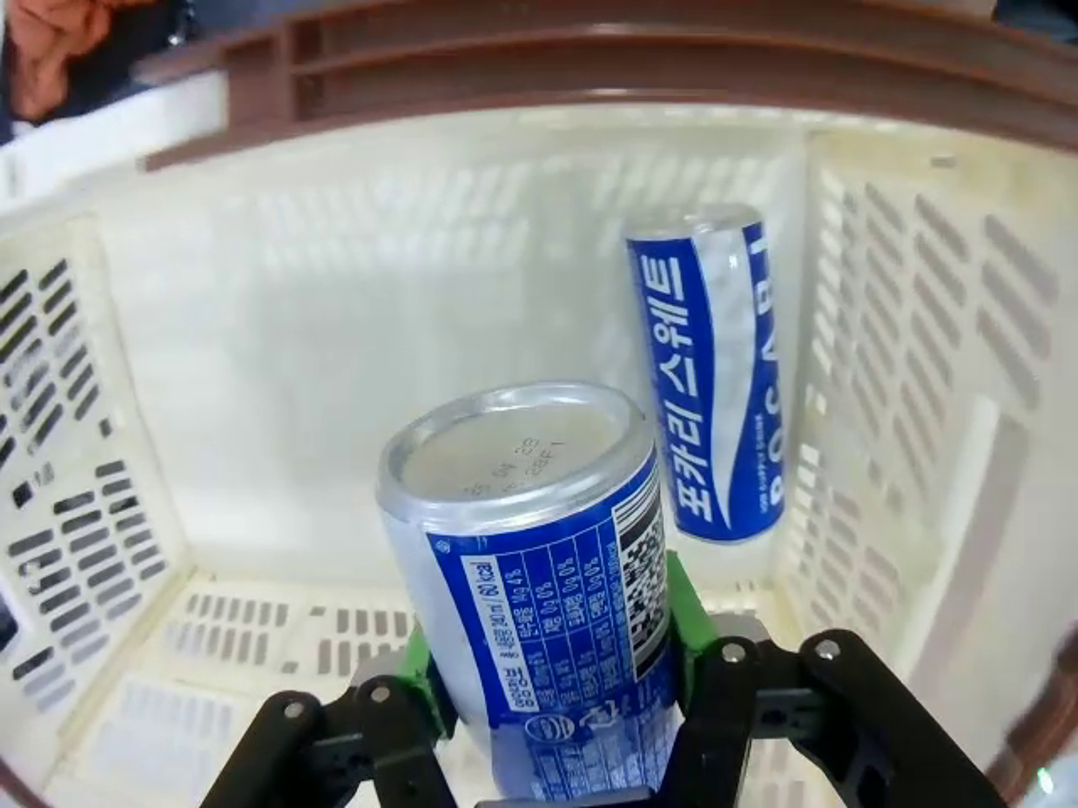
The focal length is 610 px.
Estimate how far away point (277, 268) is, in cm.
26.3
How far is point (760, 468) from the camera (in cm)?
23.3
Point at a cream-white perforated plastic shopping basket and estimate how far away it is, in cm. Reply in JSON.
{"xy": [226, 324], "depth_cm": 27.7}
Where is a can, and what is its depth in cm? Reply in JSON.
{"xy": [517, 492], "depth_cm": 9.2}
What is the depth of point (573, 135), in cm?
22.8
